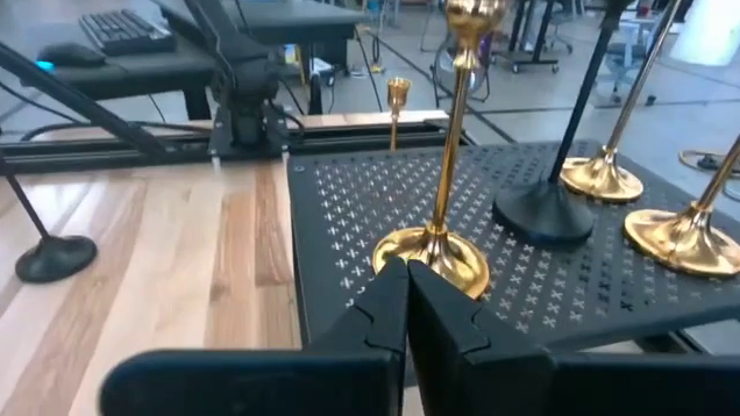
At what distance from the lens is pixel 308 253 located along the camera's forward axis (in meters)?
0.221

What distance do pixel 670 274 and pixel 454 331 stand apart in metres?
0.222

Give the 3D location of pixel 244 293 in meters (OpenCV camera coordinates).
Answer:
(-0.122, 0.083, 0.368)

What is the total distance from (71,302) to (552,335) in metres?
0.400

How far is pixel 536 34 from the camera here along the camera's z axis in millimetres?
3801

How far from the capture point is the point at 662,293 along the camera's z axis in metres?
0.205

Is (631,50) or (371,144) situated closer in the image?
(371,144)

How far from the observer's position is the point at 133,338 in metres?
0.320

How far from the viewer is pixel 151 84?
755 mm

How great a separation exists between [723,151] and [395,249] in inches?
139.88

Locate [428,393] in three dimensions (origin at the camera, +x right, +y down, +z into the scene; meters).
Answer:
(0.012, 0.039, 0.079)

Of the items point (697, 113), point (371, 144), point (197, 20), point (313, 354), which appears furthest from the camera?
point (697, 113)

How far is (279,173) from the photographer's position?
0.558 meters

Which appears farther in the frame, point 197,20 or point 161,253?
point 197,20

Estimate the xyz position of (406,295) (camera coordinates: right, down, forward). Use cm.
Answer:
(0.8, 1.9, 8.1)

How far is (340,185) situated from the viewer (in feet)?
0.937

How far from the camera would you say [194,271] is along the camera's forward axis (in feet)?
1.277

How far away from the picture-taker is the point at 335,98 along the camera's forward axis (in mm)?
3091

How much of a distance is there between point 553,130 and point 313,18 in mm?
2496

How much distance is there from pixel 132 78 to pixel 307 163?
0.623m

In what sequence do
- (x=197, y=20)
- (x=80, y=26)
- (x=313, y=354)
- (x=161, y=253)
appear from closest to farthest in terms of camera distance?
(x=313, y=354) → (x=161, y=253) → (x=197, y=20) → (x=80, y=26)

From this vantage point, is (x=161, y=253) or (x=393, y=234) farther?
(x=161, y=253)

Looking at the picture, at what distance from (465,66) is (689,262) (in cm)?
18.3
